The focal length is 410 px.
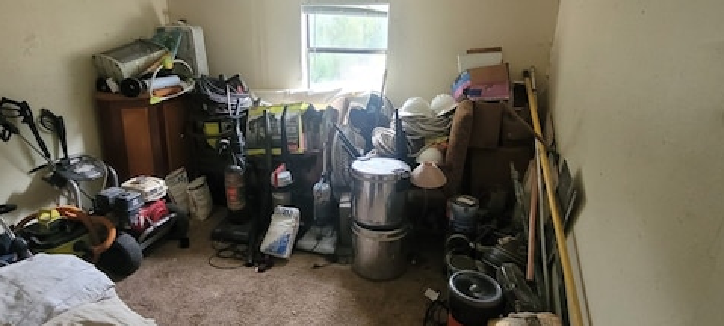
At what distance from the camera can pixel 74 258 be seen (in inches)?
69.0

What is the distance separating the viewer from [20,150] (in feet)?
8.15

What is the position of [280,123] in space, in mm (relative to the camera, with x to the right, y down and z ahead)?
(-622, -302, 3054)

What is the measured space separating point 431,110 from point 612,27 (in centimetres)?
155

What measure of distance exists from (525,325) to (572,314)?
171mm

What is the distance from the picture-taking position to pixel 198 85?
3.25 m

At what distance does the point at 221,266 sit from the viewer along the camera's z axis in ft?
8.89

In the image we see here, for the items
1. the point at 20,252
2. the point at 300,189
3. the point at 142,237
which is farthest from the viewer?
the point at 300,189

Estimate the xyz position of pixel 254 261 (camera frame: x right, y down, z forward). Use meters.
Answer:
(-0.73, 0.66, 2.75)

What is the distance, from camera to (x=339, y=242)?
2920mm

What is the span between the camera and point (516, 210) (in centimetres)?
271

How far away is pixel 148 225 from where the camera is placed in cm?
271

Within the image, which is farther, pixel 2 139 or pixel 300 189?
pixel 300 189

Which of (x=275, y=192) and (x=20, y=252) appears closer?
(x=20, y=252)

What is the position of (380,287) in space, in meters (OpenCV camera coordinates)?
(0.10, 0.75, 2.57)

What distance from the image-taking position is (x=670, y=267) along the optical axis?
96cm

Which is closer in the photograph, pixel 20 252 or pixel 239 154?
pixel 20 252

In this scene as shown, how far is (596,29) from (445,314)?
1.57 m

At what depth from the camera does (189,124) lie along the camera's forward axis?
133 inches

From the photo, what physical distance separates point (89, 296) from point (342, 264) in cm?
153

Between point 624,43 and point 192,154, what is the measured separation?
314cm

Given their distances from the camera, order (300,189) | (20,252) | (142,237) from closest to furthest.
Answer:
(20,252)
(142,237)
(300,189)

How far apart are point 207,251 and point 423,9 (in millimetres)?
2422
